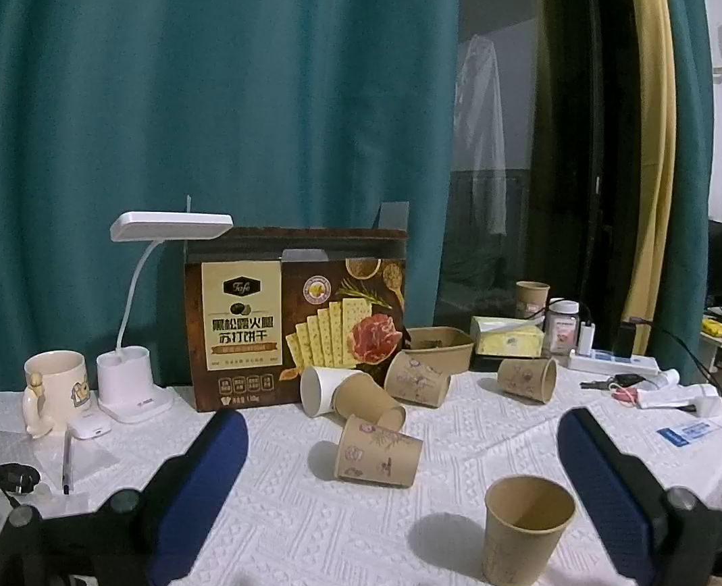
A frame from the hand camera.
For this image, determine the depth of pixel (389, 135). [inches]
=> 26.6 in
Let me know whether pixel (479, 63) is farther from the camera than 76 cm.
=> yes
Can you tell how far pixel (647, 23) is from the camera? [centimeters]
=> 84.2 cm
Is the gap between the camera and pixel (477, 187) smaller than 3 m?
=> yes
